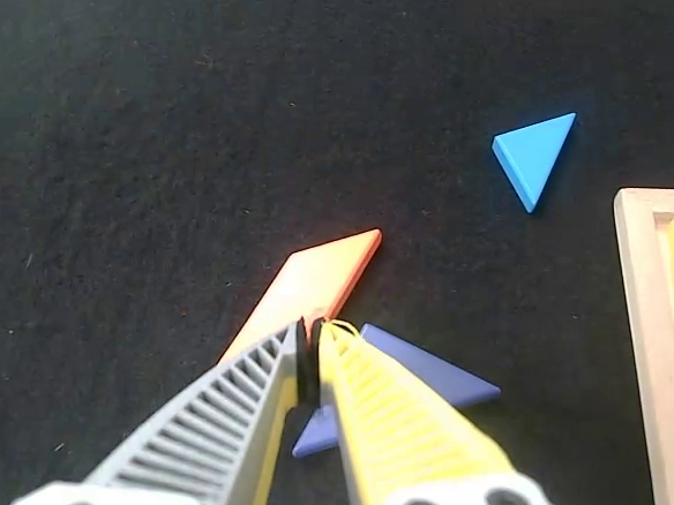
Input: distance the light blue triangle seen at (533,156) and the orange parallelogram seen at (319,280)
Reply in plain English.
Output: 9.6 cm or so.
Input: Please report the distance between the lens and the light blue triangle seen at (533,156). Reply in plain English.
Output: Its depth is about 20.4 cm.
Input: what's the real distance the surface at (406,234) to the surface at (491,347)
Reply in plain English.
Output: 5.2 cm
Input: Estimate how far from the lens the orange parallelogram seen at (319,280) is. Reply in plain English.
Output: About 19.1 cm from the camera.
